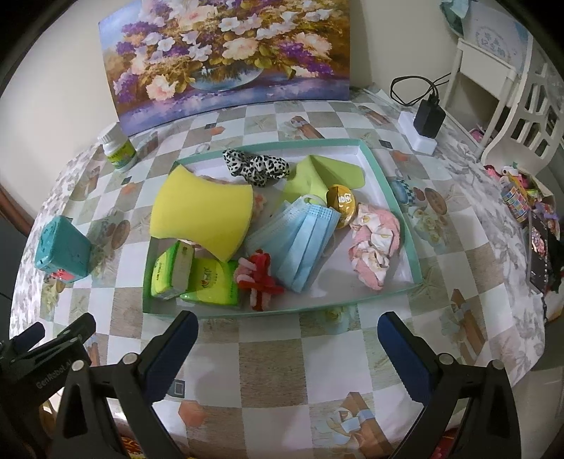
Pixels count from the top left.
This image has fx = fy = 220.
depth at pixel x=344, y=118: 36.8 cm
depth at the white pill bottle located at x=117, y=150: 29.7 cm
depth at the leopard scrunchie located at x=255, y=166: 25.5 cm
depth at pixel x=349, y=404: 16.0 cm
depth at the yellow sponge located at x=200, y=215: 18.7 cm
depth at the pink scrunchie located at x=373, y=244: 19.9 cm
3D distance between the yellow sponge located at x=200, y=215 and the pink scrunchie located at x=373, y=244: 16.7 cm
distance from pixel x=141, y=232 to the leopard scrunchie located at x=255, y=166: 19.3 cm
